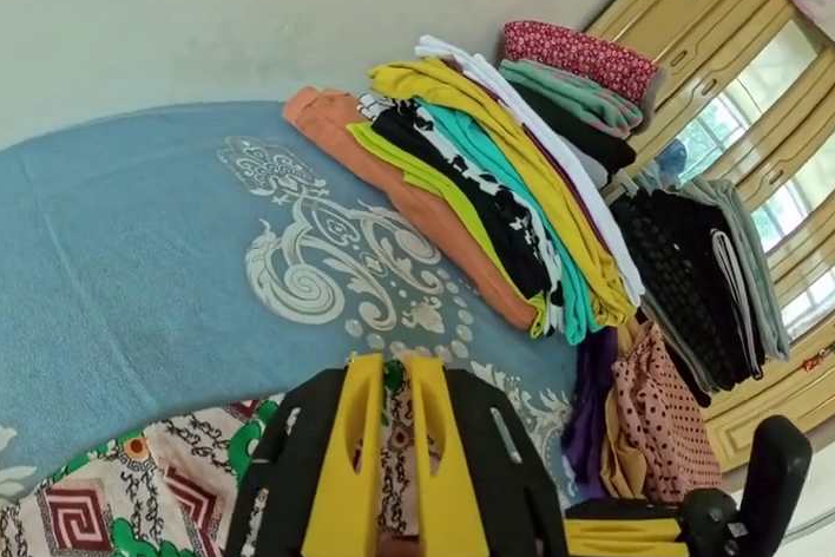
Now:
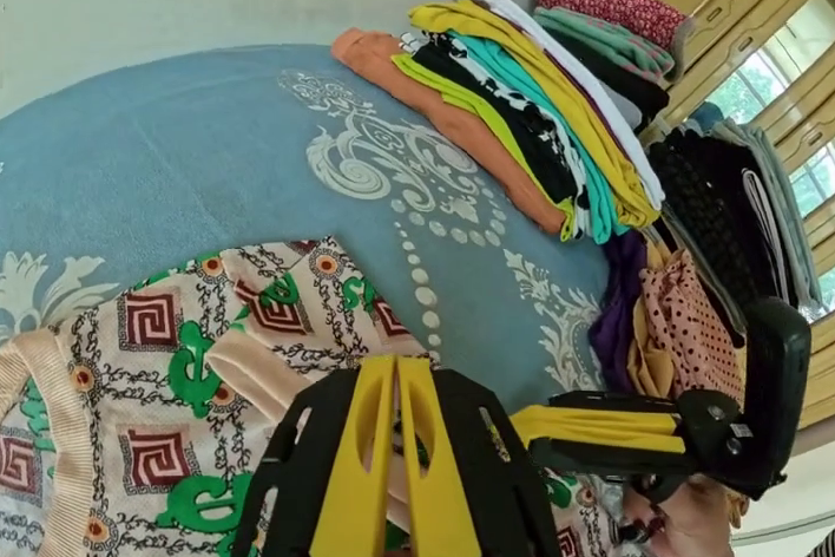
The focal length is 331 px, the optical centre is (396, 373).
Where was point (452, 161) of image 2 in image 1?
[413, 250]
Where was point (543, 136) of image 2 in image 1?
[515, 224]
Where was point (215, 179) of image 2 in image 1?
[134, 310]
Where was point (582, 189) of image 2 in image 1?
[556, 285]
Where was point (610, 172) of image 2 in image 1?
[588, 268]
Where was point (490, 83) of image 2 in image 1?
[458, 161]
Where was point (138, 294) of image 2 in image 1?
[58, 487]
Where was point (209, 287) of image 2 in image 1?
[136, 475]
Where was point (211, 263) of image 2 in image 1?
[135, 444]
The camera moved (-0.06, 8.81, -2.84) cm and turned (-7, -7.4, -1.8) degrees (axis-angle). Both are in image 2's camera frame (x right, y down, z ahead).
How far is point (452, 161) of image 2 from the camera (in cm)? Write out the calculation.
In image 1: (413, 250)
Lens distortion: too large to triangulate
Depth ≈ 37.1 cm
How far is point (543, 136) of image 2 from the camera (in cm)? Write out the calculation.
In image 1: (515, 224)
Lens distortion: too large to triangulate
Depth ≈ 31.8 cm
